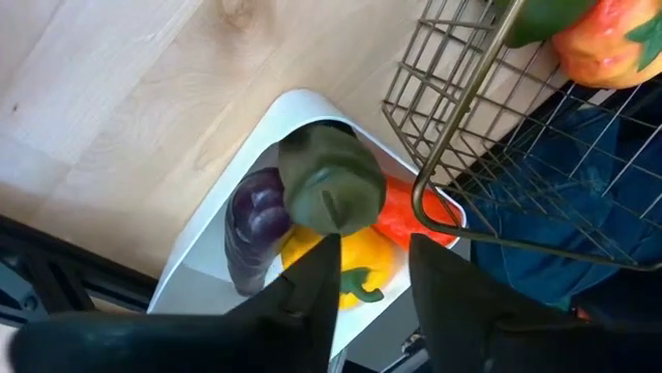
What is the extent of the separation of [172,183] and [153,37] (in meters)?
0.10

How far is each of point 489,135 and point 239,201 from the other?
0.727ft

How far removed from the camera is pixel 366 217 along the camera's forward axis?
5.70 inches

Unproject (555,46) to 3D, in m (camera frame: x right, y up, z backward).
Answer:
(0.158, 0.102, -0.236)

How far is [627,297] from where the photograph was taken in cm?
50.6

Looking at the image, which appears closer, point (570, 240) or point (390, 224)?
point (390, 224)

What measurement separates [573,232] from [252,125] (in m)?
0.41

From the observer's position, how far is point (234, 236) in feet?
0.66

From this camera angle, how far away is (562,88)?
0.920ft

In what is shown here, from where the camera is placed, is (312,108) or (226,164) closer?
(312,108)

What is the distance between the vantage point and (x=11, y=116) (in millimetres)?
199

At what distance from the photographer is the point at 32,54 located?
186 millimetres

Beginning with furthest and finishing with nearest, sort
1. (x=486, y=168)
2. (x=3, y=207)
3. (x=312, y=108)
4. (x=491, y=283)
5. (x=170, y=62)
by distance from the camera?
(x=486, y=168)
(x=3, y=207)
(x=170, y=62)
(x=312, y=108)
(x=491, y=283)

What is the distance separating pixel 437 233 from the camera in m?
0.21

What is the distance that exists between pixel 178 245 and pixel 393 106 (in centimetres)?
19.8

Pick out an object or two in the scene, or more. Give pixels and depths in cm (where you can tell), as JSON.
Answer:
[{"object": "yellow pepper", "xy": [347, 271]}, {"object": "purple eggplant", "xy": [253, 224], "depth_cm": 18.9}]

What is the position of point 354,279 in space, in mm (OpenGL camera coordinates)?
(14, -60, -226)

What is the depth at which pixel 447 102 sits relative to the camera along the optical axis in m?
0.26
